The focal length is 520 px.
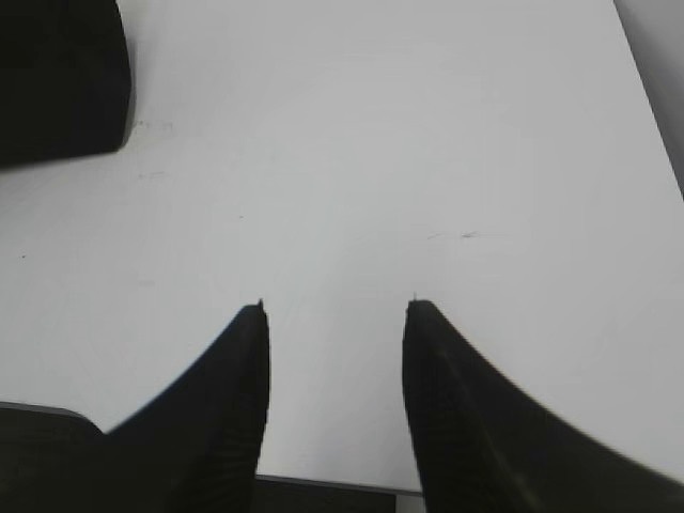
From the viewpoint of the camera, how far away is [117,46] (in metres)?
0.418

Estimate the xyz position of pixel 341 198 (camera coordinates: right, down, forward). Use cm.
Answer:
(-0.2, -2.9, 39.6)

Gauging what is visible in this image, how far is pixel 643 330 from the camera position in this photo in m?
0.349

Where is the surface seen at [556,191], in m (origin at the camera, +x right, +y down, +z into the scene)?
(0.163, -0.035, 0.406)

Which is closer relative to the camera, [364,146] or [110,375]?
[110,375]

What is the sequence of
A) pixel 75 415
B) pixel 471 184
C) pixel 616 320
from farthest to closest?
1. pixel 471 184
2. pixel 616 320
3. pixel 75 415

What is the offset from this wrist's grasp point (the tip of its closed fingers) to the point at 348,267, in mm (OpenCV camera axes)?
(4, -4, 245)

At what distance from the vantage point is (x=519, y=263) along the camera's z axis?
37.2 cm

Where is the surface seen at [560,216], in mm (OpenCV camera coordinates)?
(161, -15, 394)

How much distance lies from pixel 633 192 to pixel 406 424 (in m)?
0.254

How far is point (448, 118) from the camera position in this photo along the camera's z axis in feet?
1.449

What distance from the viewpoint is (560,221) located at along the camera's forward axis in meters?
0.392

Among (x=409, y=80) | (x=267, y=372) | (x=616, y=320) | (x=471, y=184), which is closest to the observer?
(x=267, y=372)

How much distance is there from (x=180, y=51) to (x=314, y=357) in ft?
1.007

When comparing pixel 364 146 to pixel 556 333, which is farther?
pixel 364 146

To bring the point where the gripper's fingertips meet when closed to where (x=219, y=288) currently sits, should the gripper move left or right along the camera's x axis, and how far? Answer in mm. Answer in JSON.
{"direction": "left", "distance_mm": 83}

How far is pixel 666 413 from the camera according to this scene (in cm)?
32.3

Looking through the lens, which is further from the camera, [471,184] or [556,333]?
[471,184]

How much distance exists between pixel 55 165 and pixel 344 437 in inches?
11.65

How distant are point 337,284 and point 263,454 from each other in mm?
116

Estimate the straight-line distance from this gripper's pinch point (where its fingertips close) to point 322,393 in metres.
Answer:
0.212

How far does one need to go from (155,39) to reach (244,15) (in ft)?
0.278

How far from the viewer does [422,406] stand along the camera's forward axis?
102mm

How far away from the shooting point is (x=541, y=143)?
0.431 meters

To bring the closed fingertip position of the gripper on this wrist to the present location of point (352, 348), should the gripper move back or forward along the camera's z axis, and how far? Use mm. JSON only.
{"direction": "forward", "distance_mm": 215}

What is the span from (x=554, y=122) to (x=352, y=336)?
0.256m

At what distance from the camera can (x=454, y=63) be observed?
476 millimetres
